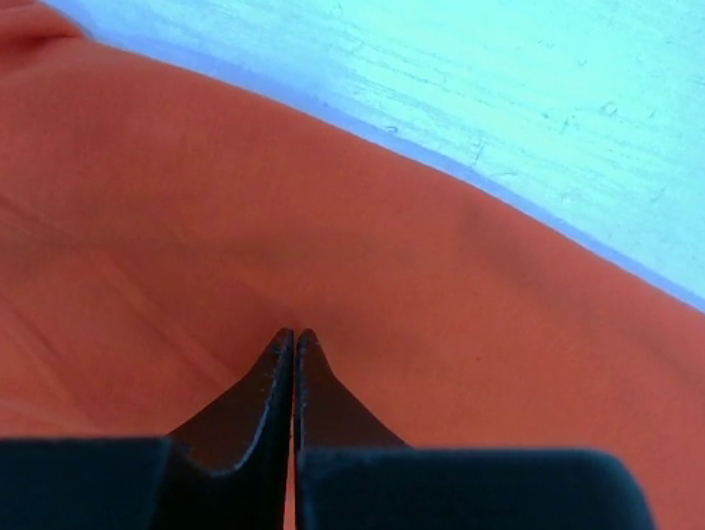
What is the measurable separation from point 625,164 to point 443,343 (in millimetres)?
67

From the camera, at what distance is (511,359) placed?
16.5 cm

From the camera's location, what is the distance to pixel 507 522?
3.1 cm

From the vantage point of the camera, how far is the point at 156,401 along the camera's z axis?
155 millimetres

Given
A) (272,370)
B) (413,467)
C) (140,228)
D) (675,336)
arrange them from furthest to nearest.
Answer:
(675,336)
(140,228)
(272,370)
(413,467)

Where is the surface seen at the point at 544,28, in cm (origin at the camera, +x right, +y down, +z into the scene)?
(4.6, -5.7, 13.9)

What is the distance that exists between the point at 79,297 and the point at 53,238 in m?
0.019

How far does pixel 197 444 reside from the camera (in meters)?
0.074

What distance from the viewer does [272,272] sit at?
14.7cm

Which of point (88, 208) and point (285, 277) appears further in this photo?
point (285, 277)

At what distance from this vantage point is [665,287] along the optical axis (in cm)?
16.2

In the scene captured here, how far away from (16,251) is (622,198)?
0.517 feet

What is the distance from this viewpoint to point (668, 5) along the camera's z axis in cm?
14.0

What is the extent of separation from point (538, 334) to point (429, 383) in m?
0.034

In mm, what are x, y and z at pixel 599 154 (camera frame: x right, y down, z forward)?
(64, -28, 149)

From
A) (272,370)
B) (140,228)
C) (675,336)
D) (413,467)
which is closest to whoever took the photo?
(413,467)

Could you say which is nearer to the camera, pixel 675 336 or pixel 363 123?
pixel 363 123

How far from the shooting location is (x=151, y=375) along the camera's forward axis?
6.04 inches

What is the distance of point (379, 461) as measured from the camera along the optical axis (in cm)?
3.3

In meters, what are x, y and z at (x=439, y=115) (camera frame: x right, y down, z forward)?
(0.022, -0.037, 0.143)

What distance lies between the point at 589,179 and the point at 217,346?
10.9cm

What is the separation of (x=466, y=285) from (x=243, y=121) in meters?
0.074

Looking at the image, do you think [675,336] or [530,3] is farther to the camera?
[675,336]
